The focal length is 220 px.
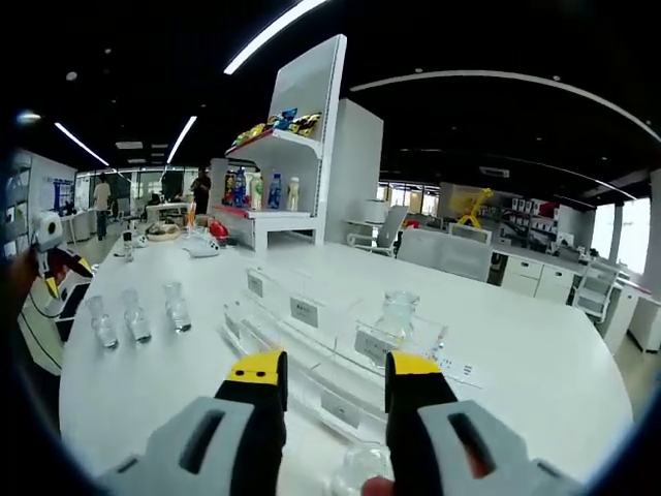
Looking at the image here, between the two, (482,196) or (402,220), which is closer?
(402,220)

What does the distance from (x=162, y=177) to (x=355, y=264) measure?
7.035 meters

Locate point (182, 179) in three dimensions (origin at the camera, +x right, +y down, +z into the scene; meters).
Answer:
(-4.911, -2.165, 5.250)

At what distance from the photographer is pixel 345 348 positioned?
23.7 centimetres

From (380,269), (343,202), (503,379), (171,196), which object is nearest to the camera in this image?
(503,379)

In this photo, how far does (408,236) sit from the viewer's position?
40.75 inches

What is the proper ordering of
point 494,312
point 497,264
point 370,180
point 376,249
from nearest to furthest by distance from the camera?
point 494,312
point 376,249
point 497,264
point 370,180

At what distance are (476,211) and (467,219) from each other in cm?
15.6

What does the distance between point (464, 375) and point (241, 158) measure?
1564 millimetres

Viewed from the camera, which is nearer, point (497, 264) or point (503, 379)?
point (503, 379)

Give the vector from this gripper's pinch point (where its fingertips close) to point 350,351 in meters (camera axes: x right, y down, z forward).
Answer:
(0.002, 0.065, 0.104)

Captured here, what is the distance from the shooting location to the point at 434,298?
0.579 meters

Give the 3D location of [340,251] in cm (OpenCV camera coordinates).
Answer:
(0.5, 1.5, 103.1)

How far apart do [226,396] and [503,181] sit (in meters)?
6.597

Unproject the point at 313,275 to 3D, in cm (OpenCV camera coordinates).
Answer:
(-8.2, 8.6, 68.7)

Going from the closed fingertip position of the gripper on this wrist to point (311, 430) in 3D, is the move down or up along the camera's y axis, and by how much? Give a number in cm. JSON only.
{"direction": "down", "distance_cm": 15.0}

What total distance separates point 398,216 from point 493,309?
1253 millimetres

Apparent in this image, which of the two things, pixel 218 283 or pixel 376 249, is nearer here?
pixel 218 283

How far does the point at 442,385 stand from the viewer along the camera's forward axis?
2.67 inches

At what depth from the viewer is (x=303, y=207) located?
113.5cm

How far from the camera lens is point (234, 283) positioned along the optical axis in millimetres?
551

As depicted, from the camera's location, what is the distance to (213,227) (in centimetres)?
90.0

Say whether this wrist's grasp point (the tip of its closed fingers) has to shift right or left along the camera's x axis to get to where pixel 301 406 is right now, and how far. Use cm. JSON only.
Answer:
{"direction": "left", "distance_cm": 5.8}

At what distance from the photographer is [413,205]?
526.4cm

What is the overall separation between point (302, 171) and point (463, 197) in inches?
75.40

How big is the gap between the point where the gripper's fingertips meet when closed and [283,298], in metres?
0.194

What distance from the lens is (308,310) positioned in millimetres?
266
